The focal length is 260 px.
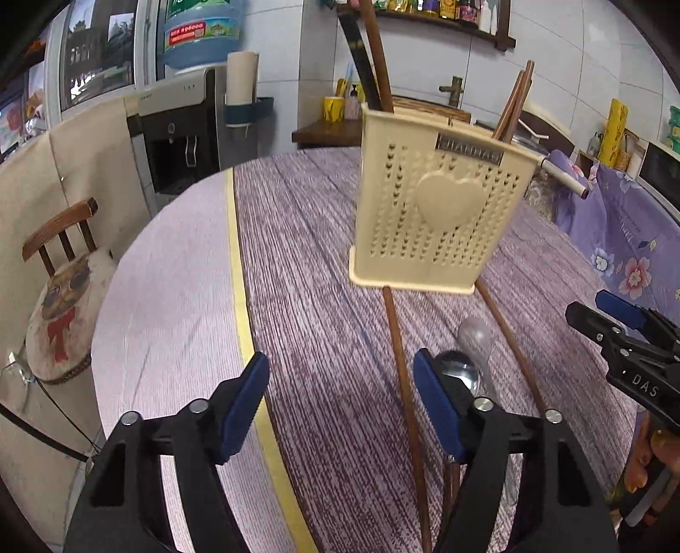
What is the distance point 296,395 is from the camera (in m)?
0.165

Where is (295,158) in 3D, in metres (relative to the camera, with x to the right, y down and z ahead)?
(-0.097, -0.270, 0.500)

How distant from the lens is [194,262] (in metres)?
0.249

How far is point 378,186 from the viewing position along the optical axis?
17.3 cm

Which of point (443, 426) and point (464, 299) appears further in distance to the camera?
point (464, 299)

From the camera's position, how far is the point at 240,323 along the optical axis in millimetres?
202

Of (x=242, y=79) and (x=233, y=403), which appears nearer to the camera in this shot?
(x=233, y=403)

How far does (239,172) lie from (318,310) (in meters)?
0.355

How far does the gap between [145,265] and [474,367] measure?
0.342 metres

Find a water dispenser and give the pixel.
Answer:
(183,123)

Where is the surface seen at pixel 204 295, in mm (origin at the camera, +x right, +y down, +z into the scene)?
(-127, 8, 220)

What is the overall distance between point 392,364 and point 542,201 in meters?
0.850

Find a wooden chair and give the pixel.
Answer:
(59,238)

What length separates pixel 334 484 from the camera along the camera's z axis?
0.123 m

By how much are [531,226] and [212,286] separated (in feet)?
1.722

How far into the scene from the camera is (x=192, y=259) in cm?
25.2

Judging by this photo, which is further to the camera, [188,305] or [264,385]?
[188,305]

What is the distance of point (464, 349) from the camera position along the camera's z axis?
19.9cm

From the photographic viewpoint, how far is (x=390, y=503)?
0.115m
